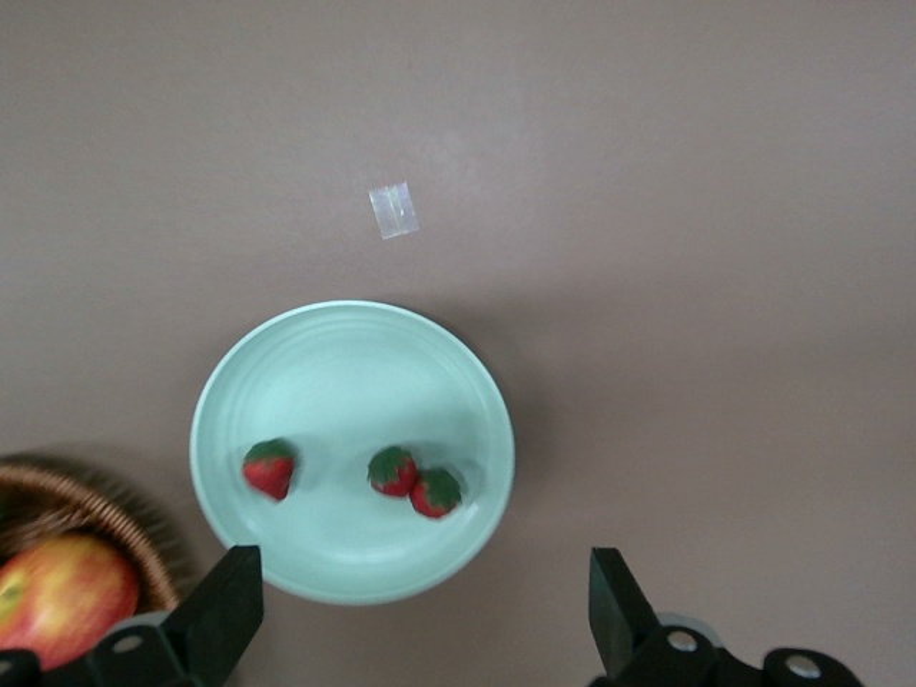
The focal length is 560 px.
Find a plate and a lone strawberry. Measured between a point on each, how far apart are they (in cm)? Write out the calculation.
Plate: at (349, 371), depth ≈ 35.5 cm
Lone strawberry: at (269, 467), depth ≈ 33.8 cm
Offset in the image plane ≈ 7.4 cm
Depth offset = 35.5 − 33.8 = 1.7 cm
Distance = √(offset in the image plane² + depth offset²) = √(7.4² + 1.7²) = 7.6 cm
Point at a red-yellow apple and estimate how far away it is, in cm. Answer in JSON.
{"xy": [66, 598], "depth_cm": 30.4}
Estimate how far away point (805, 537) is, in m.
0.397
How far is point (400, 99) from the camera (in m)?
0.328
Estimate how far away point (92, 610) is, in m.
0.311
